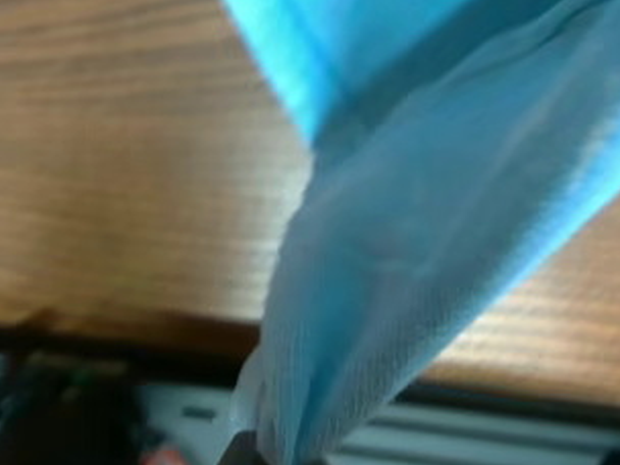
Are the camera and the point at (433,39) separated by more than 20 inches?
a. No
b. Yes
a
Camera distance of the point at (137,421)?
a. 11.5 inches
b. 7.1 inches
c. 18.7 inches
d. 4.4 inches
a
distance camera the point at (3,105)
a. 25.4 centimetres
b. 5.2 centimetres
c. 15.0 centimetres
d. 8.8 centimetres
a
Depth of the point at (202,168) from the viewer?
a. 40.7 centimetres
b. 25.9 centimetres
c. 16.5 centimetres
b
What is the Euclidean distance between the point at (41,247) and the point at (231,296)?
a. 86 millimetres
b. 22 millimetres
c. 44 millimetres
a
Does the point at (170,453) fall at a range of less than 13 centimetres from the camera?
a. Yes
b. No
b
